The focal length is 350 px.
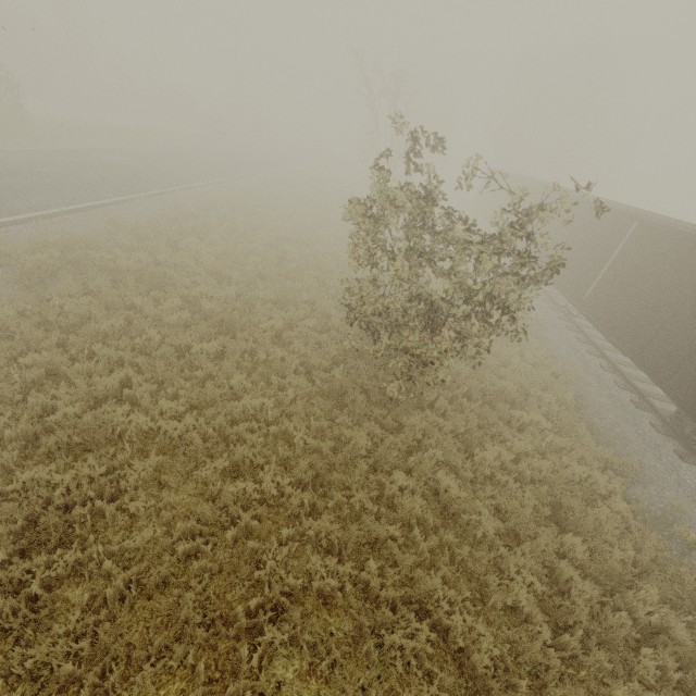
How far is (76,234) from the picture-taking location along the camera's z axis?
427 inches

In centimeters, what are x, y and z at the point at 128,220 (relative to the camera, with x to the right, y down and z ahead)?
(-878, -512, 1394)

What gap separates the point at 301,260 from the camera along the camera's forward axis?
555 inches

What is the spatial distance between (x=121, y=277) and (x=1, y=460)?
599 centimetres

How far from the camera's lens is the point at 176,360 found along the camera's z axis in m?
7.79

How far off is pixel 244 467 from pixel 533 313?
14.9m

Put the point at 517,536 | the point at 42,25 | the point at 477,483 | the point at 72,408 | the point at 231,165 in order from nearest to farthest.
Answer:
the point at 72,408 → the point at 517,536 → the point at 477,483 → the point at 231,165 → the point at 42,25

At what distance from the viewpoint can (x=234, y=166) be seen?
2778cm

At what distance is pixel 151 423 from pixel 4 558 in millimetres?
2659

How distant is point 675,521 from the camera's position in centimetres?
704

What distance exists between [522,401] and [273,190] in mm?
21058

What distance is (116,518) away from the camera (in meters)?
4.98

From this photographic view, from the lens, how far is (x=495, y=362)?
11672 millimetres

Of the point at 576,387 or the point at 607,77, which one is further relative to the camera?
the point at 607,77

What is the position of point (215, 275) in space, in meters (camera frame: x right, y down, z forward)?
(-4.55, -2.49, 11.98)

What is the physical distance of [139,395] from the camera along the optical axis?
681 cm

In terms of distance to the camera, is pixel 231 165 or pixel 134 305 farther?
pixel 231 165

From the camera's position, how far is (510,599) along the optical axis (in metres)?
5.12

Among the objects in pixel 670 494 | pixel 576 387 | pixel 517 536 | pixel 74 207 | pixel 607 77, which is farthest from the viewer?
pixel 607 77

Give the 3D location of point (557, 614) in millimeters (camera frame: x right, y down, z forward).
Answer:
(3318, 4232, 5516)

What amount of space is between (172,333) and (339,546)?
6.07 meters

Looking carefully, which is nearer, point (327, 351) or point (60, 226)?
point (327, 351)
